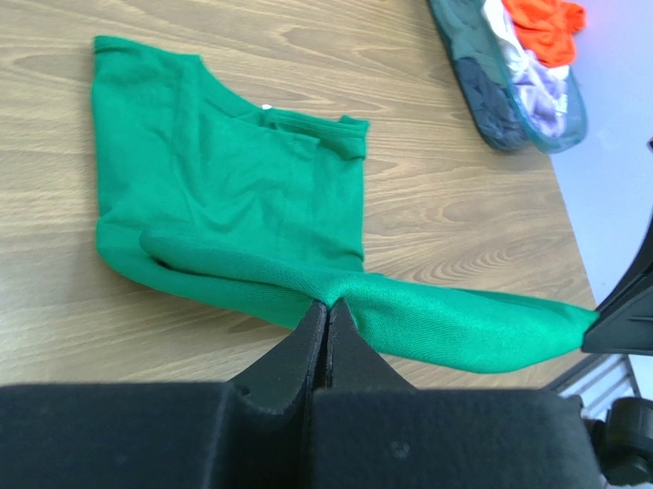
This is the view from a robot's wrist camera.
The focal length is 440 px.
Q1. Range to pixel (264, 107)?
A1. roughly 42.5 cm

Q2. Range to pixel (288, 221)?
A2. roughly 39.9 cm

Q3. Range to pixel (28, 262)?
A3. roughly 28.5 cm

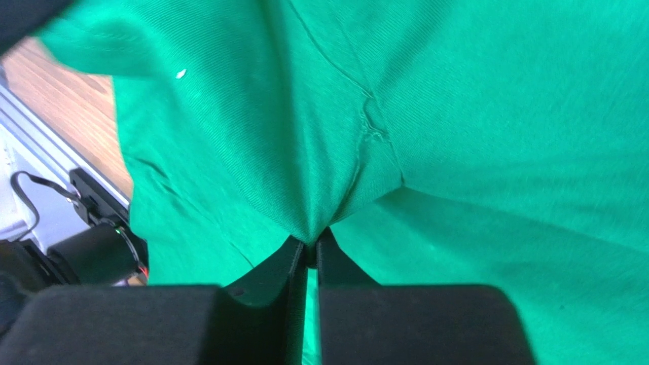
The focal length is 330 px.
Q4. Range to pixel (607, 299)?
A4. roughly 13.2 cm

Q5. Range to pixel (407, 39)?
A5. roughly 12.7 cm

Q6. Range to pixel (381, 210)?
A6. roughly 17.2 cm

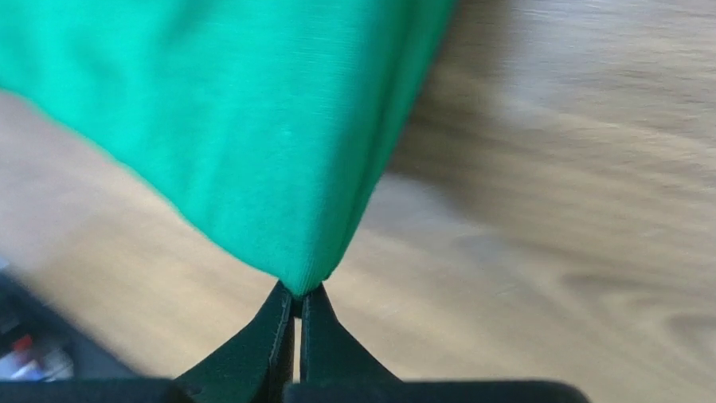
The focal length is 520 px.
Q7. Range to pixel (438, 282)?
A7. roughly 18.7 cm

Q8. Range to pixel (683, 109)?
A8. roughly 13.2 cm

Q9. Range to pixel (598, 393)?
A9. roughly 16.9 cm

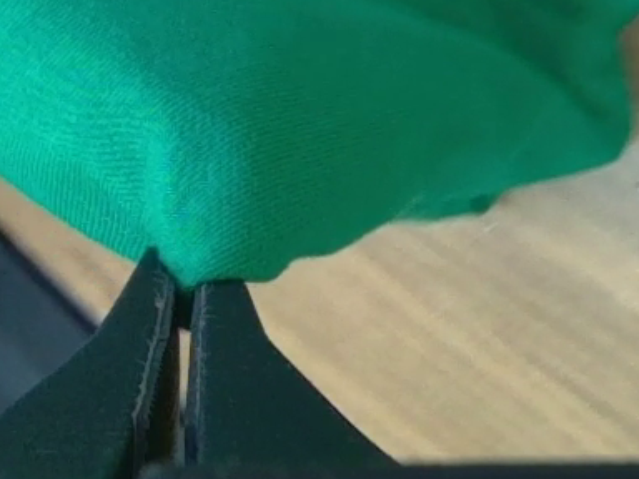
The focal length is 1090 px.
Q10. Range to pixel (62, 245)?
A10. roughly 45.0 cm

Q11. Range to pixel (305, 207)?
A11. roughly 14.8 cm

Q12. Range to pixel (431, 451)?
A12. roughly 35.0 cm

